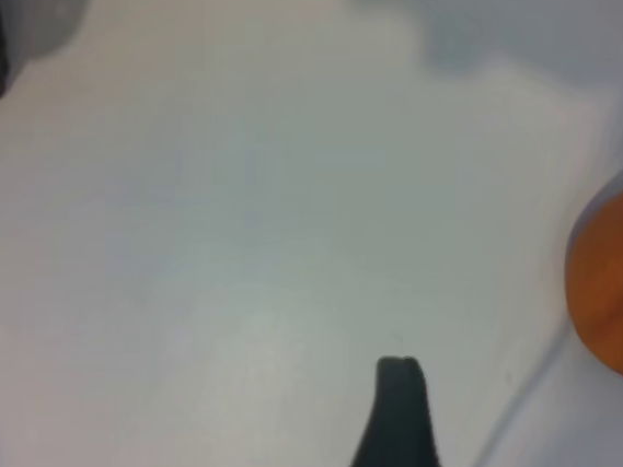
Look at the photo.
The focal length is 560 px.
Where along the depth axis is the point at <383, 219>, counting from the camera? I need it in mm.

259mm

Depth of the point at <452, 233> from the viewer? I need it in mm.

258mm

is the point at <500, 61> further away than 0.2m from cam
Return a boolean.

true

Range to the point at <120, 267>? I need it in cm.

27cm

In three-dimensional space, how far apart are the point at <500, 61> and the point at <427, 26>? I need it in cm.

4cm

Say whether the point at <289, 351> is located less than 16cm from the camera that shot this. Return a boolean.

false

